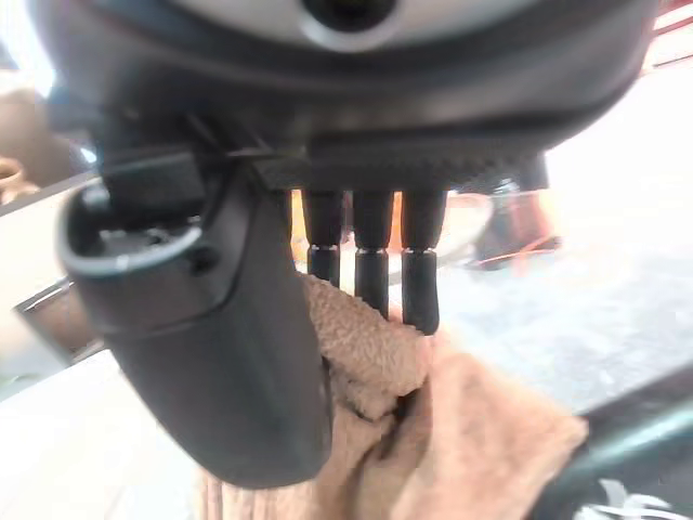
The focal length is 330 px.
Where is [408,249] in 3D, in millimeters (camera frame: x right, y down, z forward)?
(23, -8, 121)

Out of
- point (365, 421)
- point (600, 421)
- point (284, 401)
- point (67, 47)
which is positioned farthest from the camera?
point (600, 421)

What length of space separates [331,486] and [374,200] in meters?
0.089

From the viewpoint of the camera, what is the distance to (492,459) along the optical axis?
9.3 centimetres

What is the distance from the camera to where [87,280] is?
4.7cm

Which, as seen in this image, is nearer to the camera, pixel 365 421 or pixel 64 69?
pixel 64 69

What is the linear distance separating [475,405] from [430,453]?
20 millimetres

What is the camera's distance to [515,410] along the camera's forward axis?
100 millimetres

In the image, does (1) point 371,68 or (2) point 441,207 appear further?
(2) point 441,207

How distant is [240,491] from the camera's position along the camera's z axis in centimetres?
9.8

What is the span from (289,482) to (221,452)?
0.83 inches

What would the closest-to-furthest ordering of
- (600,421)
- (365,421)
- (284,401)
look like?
(284,401) → (365,421) → (600,421)

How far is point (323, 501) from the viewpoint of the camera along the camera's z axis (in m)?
0.093

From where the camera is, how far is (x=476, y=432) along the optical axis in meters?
0.096

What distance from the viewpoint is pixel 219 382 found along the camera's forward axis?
0.200 ft

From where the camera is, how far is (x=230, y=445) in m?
0.070

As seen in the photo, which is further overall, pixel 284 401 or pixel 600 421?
pixel 600 421

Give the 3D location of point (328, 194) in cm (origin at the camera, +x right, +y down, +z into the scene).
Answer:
(-0.6, -2.8, 12.2)

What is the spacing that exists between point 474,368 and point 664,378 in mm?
121

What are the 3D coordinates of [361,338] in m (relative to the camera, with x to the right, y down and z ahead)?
(0.004, 0.019, 0.091)

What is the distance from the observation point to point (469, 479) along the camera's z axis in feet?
0.298

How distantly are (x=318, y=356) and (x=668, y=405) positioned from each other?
0.161 m

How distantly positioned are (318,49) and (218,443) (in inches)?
2.91
